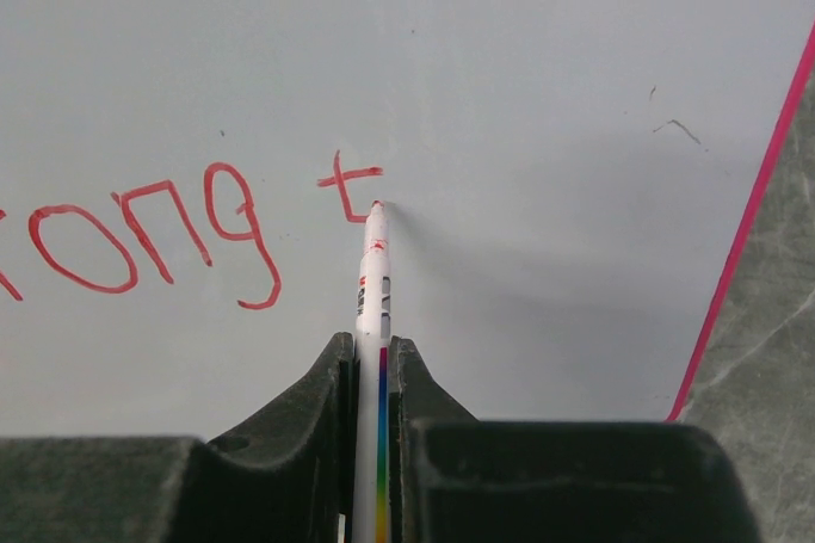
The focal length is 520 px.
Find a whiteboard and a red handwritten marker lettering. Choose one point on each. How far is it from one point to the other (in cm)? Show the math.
Whiteboard: at (551, 125), depth ≈ 18.9 cm
Red handwritten marker lettering: at (60, 209), depth ≈ 18.3 cm
Offset in the image plane ≈ 17.9 cm
Depth offset = 18.9 - 18.3 = 0.6 cm
Straight-line distance = √(offset in the image plane² + depth offset²) = √(17.9² + 0.6²) = 17.9 cm
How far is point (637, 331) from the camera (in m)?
0.267
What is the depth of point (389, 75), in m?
0.170
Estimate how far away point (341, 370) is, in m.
0.119
